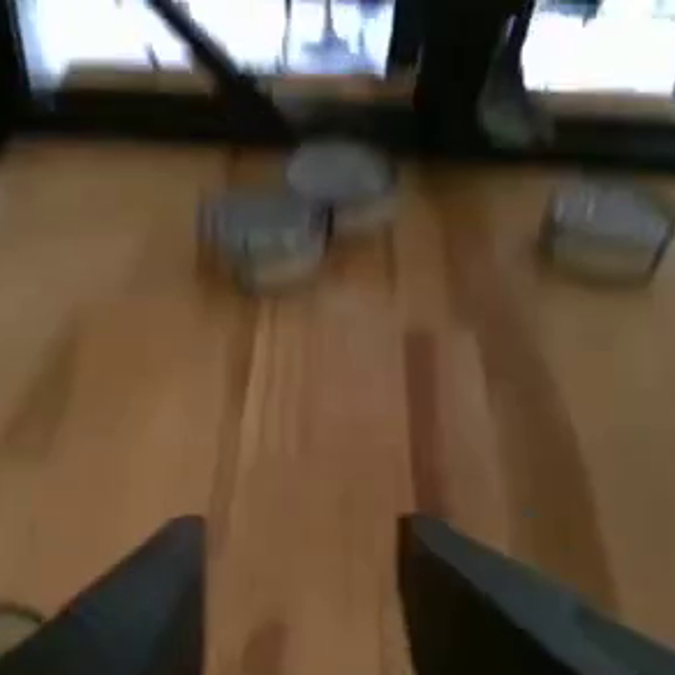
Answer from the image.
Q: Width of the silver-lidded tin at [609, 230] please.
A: 7.5 centimetres
